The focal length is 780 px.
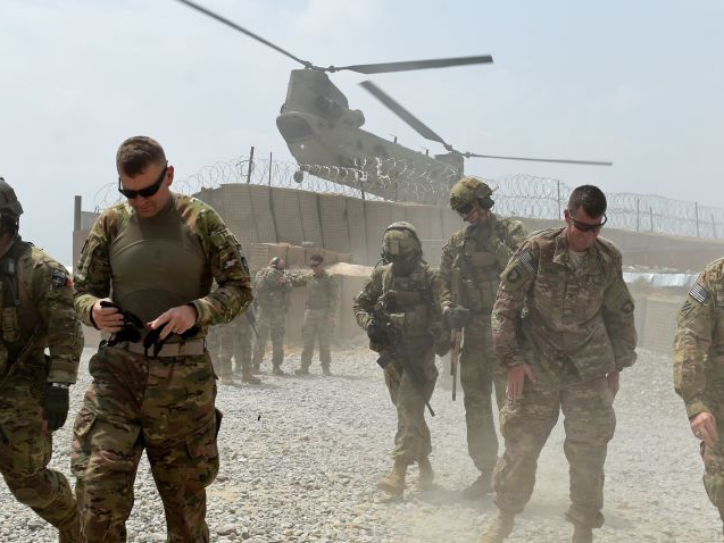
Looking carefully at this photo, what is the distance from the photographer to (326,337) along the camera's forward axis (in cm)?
1330

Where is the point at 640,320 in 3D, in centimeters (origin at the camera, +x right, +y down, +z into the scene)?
(443, 79, 1227)

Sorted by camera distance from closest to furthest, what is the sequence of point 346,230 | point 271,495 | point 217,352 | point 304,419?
point 271,495 < point 304,419 < point 217,352 < point 346,230

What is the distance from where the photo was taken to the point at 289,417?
27.7 feet

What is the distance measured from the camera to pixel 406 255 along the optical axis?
5.77m

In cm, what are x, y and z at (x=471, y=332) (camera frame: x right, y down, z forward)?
(81, 45, 574)

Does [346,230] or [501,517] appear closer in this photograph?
[501,517]

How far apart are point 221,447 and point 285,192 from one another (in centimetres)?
1281

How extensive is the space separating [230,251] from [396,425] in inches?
224

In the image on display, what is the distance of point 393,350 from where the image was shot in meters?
5.64

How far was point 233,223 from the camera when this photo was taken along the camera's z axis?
1826 centimetres

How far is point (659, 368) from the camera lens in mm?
10628

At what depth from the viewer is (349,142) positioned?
70.7ft

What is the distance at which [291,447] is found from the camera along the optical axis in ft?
22.1

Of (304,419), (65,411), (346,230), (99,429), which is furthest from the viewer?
(346,230)

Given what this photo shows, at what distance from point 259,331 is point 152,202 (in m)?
10.6

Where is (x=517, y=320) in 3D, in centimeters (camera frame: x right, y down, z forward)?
(86, 27, 426)

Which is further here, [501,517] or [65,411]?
[501,517]

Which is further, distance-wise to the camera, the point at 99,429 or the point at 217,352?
the point at 217,352

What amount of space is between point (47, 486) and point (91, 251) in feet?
3.81

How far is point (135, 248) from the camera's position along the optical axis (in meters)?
2.95

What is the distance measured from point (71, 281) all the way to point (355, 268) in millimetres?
13769

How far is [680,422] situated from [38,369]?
7447 millimetres
